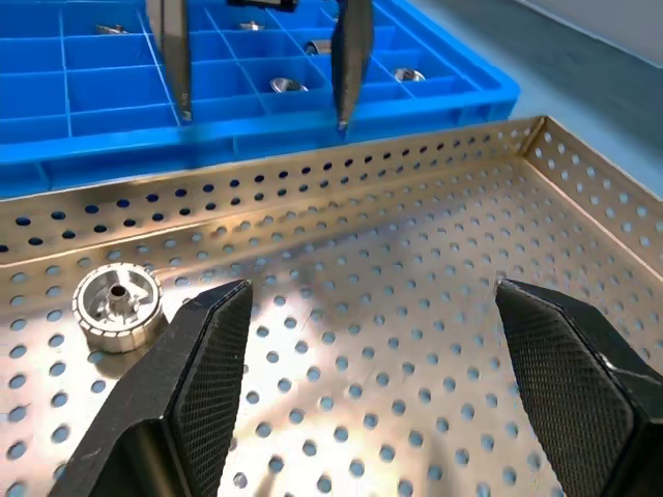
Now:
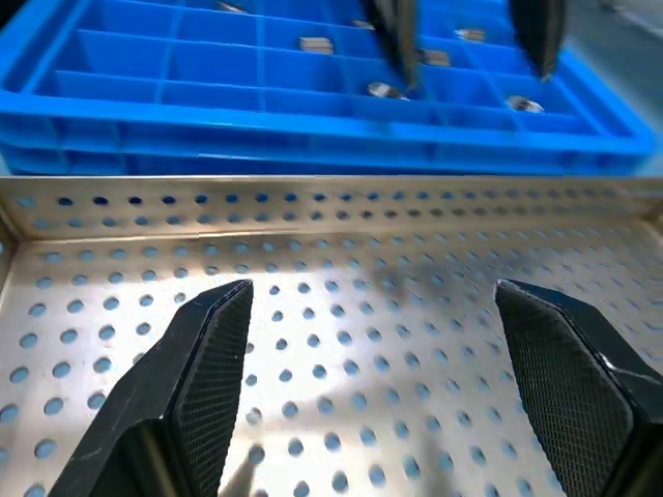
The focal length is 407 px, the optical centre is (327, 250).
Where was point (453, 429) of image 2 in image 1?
[385, 355]
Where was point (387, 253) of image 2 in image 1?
[307, 223]
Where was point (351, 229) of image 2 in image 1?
[270, 208]
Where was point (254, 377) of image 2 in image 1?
hidden
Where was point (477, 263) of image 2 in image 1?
[387, 218]
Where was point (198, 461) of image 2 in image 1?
on the gripper
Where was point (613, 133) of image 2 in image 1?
[486, 86]
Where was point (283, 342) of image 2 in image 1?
hidden
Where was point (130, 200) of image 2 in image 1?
[53, 216]
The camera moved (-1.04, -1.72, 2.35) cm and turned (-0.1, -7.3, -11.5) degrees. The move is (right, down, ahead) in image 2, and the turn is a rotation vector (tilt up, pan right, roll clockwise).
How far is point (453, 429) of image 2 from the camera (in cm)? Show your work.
Same point in image 1: (385, 355)
Lens distortion: small
With the camera's turn undone = (385, 355) rotated by (0.1, 7.3, 11.5) degrees = (416, 372)
Disparity in y = 372 - 429 = -57 px
Pixels from centre = 372 - 250 = 122 px
Depth = (focal length * move down - pixels from centre * move ahead) / disparity = (407 * (-1.72) - 122 * 2.35) / (-57) = (-700.04 - 286.7) / (-57) = -986.74 / (-57) = 17.3 cm
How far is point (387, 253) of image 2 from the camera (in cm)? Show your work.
Same point in image 1: (307, 223)
Lens distortion: small
With the camera's turn undone = (307, 223) rotated by (0.1, 7.3, 11.5) degrees = (364, 224)
Disparity in y = 224 - 253 = -29 px
Pixels from centre = 224 - 250 = -26 px
Depth = (focal length * move down - pixels from centre * move ahead) / disparity = (407 * (-1.72) - (-26) * 2.35) / (-29) = (-700.04 - (-61.1)) / (-29) = -638.94 / (-29) = 22.0 cm
